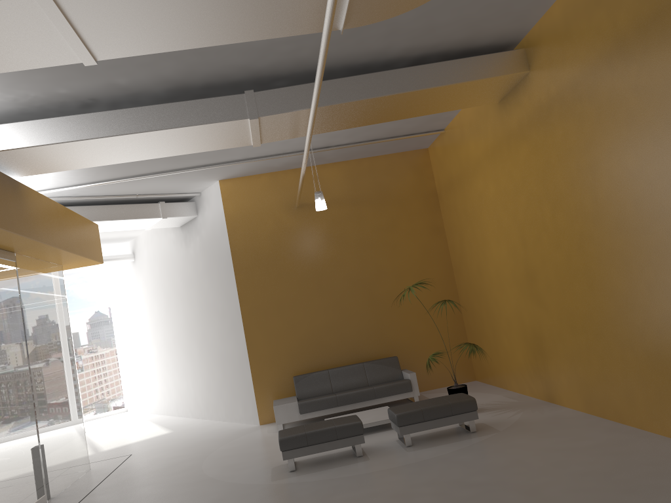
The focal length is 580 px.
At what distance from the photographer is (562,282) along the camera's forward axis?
6.97 m

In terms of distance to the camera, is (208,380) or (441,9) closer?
(441,9)

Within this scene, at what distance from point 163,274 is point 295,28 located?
9.65 metres

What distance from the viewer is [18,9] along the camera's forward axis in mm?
3894

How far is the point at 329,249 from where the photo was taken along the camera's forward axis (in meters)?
10.8

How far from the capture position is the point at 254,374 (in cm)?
1040

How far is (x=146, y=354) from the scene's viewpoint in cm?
1493

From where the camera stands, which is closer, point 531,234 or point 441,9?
point 441,9

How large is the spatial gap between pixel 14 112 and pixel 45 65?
6.70 feet

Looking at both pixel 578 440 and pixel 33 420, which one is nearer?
pixel 578 440

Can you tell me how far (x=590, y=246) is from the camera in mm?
6234

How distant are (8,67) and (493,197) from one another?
20.8 ft

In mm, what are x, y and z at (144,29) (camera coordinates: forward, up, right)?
(4431, 1691, -1456)

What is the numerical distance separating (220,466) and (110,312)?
10.6 metres

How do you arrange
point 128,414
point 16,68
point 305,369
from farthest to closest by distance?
1. point 128,414
2. point 305,369
3. point 16,68

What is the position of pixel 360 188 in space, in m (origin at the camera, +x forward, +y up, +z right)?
(11.00, 1.19, 0.48)

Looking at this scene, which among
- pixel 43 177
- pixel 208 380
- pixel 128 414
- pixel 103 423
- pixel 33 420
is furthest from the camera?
pixel 128 414

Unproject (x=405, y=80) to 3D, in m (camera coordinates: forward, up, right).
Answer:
(6.70, 1.98, 0.81)

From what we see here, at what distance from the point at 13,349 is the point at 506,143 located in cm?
690

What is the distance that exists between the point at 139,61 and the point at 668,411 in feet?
19.9

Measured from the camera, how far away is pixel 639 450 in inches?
207

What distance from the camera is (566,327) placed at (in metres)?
7.06

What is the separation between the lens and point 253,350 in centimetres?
1044
